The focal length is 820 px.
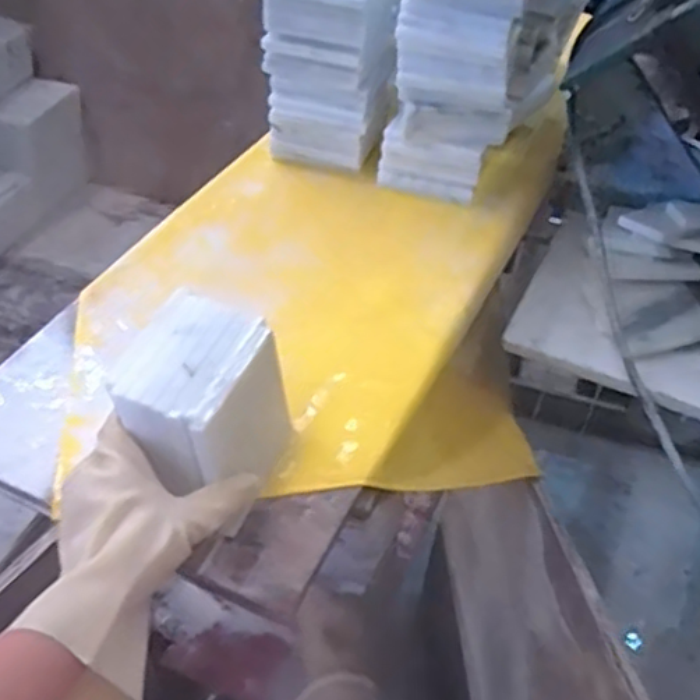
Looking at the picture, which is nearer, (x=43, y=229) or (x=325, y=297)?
(x=325, y=297)

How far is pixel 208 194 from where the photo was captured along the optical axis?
846 millimetres

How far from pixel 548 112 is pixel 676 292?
30.0 centimetres

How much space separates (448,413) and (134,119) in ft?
3.873

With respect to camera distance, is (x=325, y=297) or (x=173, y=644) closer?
(x=325, y=297)

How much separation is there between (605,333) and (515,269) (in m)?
0.277

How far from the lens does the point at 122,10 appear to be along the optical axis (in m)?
1.620

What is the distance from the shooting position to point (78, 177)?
171.6cm

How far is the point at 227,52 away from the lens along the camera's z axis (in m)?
1.612

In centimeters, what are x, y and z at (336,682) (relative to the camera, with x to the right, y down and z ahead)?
(-1.2, 31.4, 77.6)

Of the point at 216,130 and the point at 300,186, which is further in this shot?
the point at 216,130

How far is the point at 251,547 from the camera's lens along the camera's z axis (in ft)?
1.791

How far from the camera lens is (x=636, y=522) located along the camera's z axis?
152.2 centimetres

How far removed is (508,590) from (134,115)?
1.228m

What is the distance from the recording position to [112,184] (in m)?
1.741

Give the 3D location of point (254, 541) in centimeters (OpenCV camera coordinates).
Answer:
(-6.4, 12.8, 54.9)

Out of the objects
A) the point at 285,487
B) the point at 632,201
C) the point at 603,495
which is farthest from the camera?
the point at 603,495

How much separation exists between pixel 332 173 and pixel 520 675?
1.959 ft

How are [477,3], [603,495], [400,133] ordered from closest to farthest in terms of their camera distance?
[477,3], [400,133], [603,495]

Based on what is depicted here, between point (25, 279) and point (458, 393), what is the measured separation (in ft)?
3.490

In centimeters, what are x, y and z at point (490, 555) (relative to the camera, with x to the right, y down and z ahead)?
(16.6, 24.3, 96.8)

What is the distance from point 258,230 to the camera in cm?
80.1

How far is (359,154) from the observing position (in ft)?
2.824
